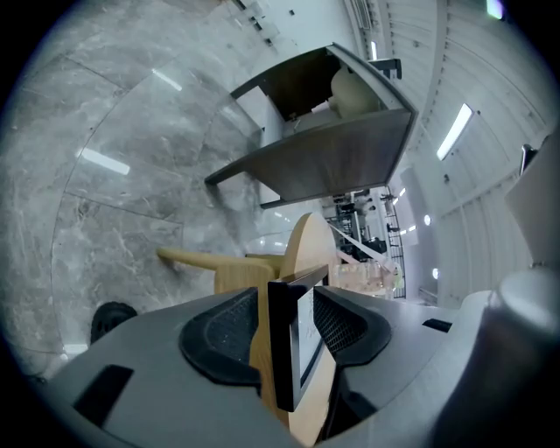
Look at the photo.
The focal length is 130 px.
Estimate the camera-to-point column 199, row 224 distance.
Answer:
About 46.7 cm.
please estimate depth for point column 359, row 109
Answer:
About 38.8 cm.
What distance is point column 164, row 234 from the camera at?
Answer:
About 34.7 cm.
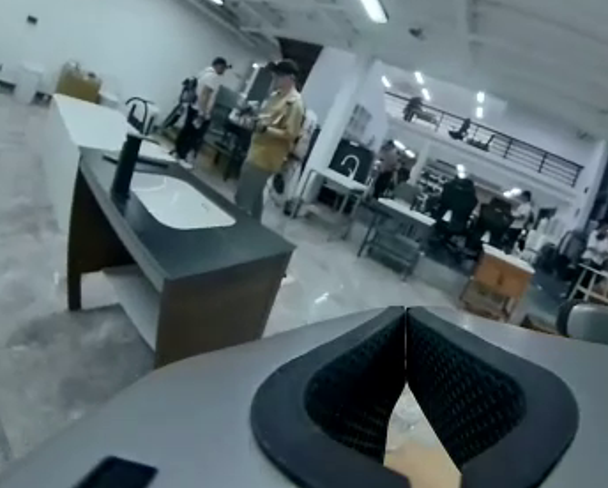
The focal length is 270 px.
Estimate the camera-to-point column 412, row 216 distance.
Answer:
About 287.9 cm.
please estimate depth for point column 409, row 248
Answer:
About 311.1 cm.
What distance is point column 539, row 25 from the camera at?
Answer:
About 112.7 cm.
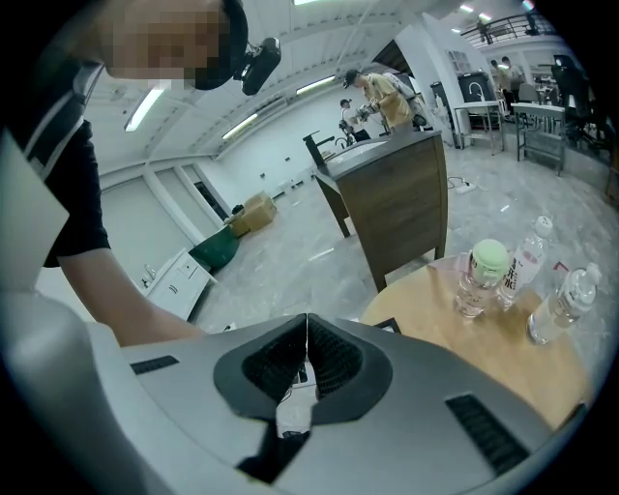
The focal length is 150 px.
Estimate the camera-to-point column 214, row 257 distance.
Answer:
About 248.2 cm.
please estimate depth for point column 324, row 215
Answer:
About 209.9 cm.
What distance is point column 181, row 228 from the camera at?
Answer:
About 252.3 cm.
